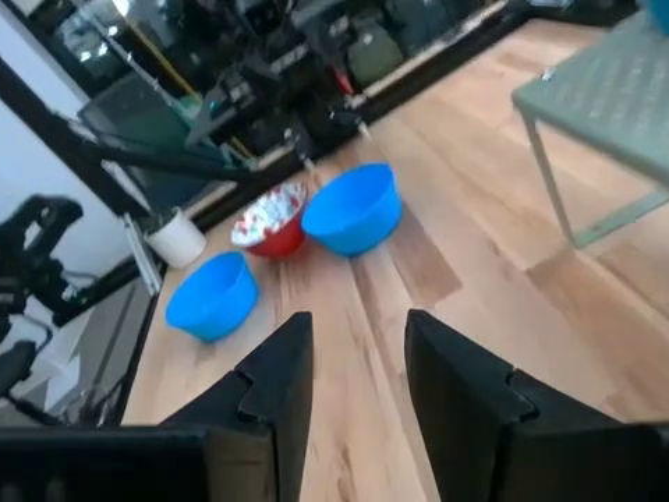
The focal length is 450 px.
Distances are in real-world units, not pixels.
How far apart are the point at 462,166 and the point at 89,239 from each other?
3.22 meters

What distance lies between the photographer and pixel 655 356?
0.26 meters

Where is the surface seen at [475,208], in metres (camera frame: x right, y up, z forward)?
(0.140, 0.042, 0.455)

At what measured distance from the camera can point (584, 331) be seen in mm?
298

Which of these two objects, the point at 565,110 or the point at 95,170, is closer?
the point at 565,110

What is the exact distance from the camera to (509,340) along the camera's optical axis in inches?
12.72

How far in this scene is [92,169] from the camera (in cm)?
74.2

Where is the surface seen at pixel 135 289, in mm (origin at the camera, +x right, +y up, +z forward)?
(-362, -70, 806)

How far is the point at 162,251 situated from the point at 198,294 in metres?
0.20

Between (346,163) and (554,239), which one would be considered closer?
(554,239)

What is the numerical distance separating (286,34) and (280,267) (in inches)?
11.55

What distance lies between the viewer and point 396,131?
0.70 meters

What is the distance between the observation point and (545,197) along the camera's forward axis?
412 mm

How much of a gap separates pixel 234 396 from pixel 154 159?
76.0cm

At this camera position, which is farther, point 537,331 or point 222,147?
point 222,147

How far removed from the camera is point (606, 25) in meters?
0.58

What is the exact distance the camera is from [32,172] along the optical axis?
2871 millimetres

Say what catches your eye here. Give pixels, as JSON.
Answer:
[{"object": "loose bowls", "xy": [351, 209]}]
